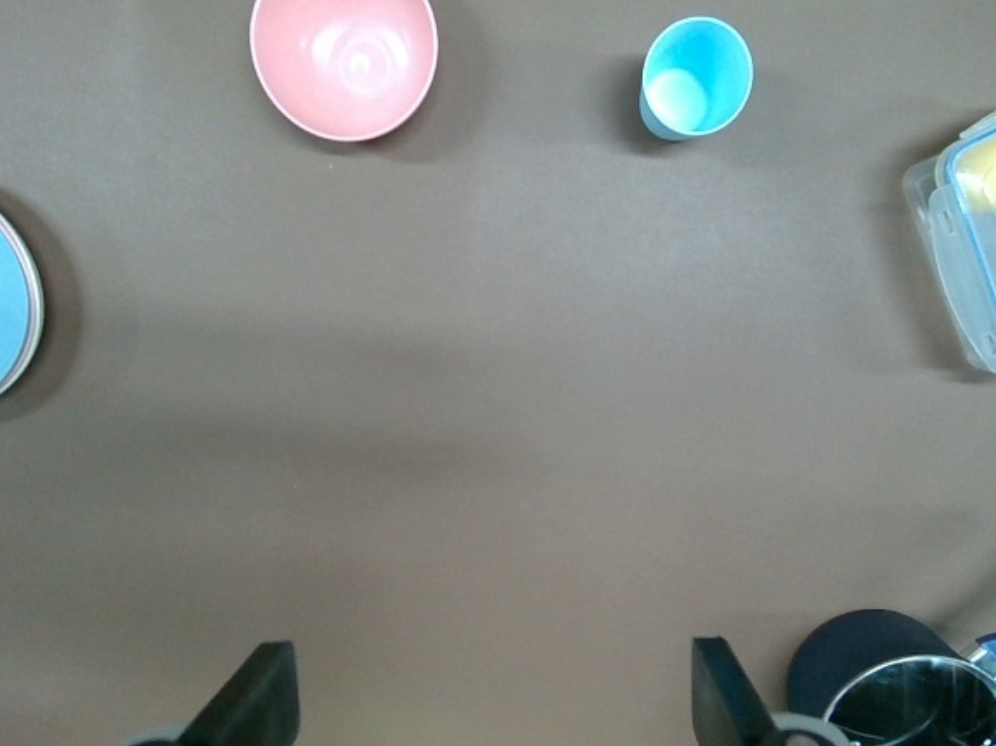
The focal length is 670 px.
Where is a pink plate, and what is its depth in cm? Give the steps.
Pixel: (342, 54)
Edge pixels: (253, 64), (435, 64)
Size in the image = 435 - 253 = 182 px
Physical size: about 13.2 cm
Depth = focal length * physical size / size in the image = 670 * 13.2 / 182 = 48.6 cm
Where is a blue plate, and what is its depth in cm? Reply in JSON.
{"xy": [11, 281], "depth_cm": 53.6}
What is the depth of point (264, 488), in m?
0.602
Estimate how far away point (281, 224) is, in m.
0.558
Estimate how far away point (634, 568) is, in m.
0.617
